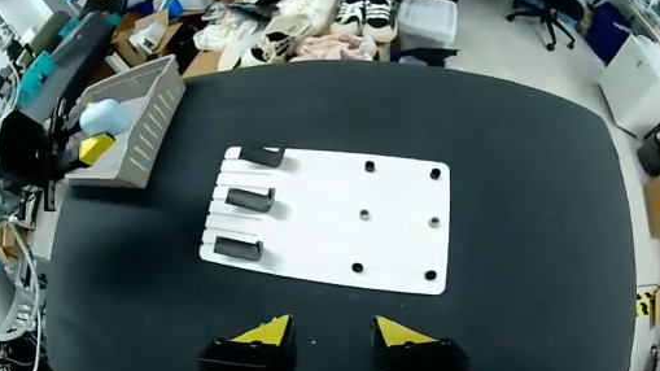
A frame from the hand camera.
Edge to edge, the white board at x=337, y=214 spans 158 millimeters.
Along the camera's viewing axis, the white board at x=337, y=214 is 315 millimeters out.
